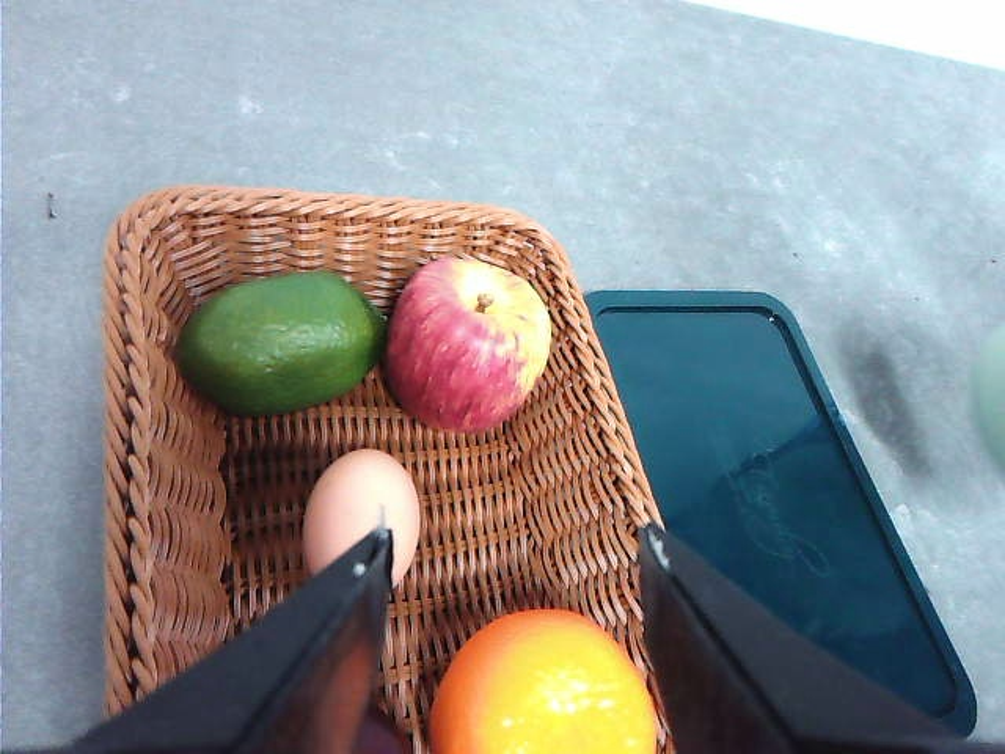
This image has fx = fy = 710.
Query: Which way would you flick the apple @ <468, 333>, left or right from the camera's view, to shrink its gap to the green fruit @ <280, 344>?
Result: left
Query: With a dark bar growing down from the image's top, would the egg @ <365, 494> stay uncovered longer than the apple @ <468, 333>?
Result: yes
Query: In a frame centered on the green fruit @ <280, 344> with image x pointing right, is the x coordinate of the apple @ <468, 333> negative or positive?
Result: positive
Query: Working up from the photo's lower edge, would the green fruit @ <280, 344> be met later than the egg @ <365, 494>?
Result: yes
